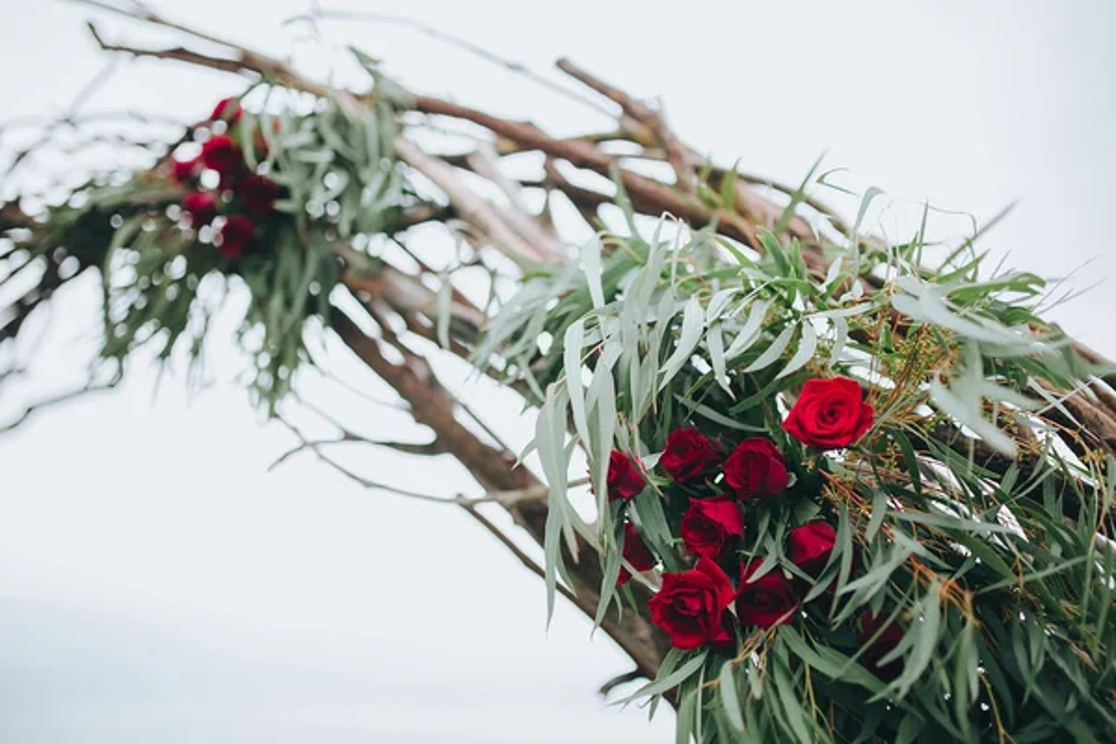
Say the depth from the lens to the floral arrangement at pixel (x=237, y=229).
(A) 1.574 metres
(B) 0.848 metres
A

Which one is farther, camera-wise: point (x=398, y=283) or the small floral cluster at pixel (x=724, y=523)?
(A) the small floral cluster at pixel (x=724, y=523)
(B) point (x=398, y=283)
B

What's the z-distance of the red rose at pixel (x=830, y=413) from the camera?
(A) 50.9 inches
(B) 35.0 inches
B

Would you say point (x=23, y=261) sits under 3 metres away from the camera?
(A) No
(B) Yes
B

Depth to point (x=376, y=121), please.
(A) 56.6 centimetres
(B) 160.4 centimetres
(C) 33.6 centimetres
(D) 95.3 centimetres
B

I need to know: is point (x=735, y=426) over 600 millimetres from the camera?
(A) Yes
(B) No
A

